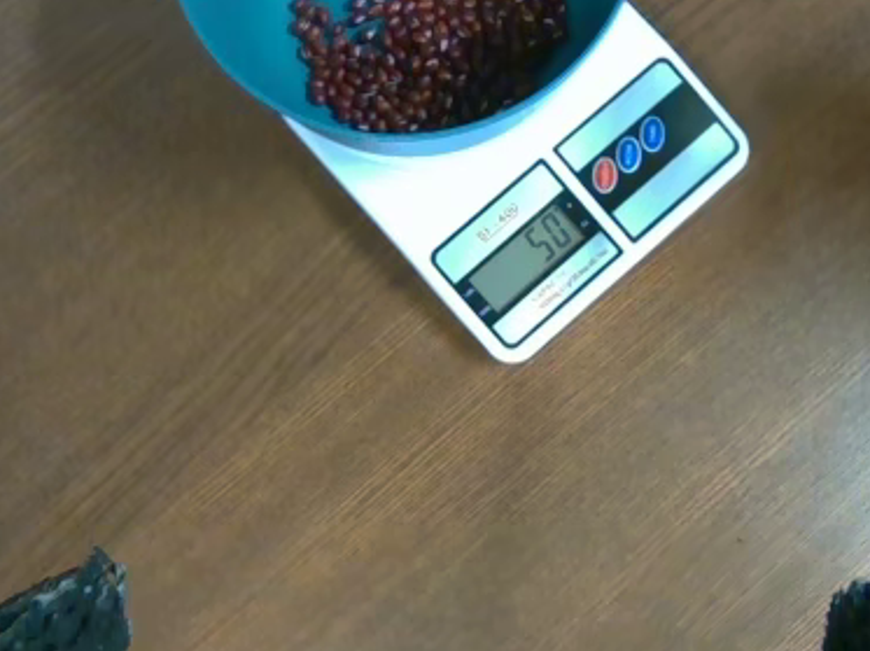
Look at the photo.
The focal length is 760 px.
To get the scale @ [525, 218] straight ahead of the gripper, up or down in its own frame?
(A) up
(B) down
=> B
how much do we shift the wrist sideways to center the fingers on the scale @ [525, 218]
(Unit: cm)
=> 1.6 centimeters right.
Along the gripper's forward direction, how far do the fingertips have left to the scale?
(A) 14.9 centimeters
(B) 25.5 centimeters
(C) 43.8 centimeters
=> B
